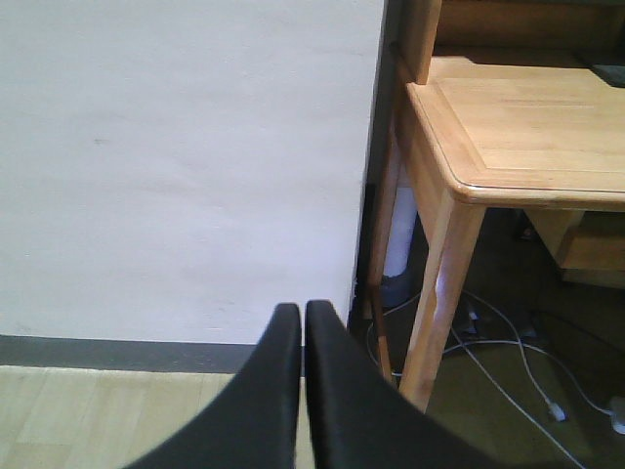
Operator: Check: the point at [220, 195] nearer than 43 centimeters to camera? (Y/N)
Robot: N.
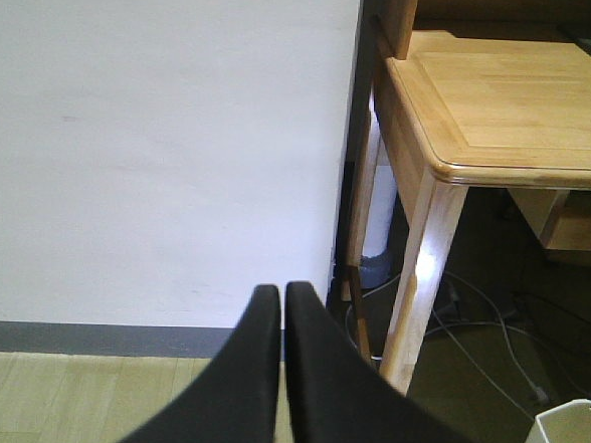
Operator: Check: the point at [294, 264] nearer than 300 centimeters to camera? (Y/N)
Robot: Y.
